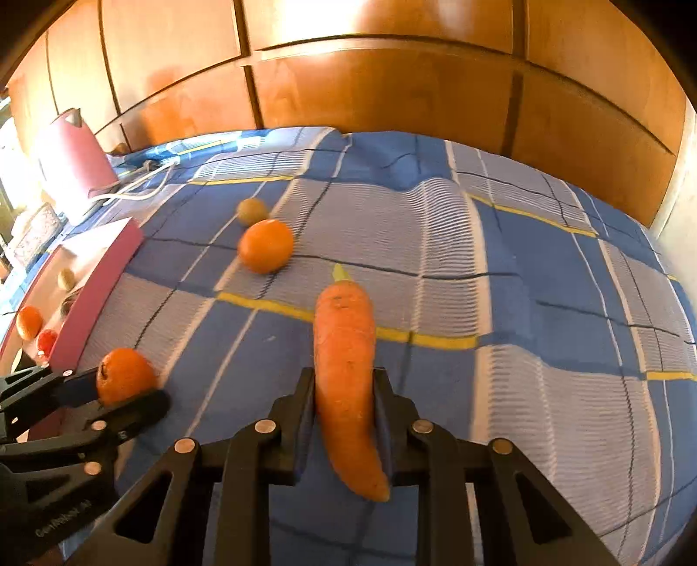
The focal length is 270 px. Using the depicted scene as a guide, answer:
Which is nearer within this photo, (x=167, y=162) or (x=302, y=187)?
(x=302, y=187)

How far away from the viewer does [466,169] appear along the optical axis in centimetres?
24.3

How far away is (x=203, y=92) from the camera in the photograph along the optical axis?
30.9 centimetres

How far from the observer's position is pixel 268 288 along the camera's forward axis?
171mm

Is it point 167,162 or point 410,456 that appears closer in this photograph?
point 410,456

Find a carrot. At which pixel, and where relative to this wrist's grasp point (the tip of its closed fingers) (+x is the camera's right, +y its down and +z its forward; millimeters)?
(344, 344), offset (0, -19, -18)

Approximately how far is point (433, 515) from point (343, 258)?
16.1 cm

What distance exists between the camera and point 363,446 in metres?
0.091

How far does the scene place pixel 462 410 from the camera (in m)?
0.111

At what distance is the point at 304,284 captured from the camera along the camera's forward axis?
0.171 m

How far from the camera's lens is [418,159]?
0.785 ft

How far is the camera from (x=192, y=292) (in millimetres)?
173

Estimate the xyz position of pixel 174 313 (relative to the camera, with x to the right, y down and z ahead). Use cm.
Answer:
(-11.9, 0.7, 16.2)

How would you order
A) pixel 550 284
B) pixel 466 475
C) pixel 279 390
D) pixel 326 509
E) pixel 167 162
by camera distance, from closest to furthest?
pixel 466 475, pixel 326 509, pixel 279 390, pixel 550 284, pixel 167 162

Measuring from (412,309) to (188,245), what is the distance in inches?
7.75

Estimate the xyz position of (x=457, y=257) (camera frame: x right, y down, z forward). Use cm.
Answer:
(7.8, -3.2, 17.0)

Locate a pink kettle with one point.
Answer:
(74, 153)

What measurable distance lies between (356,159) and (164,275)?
223 mm

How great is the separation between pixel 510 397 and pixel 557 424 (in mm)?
38
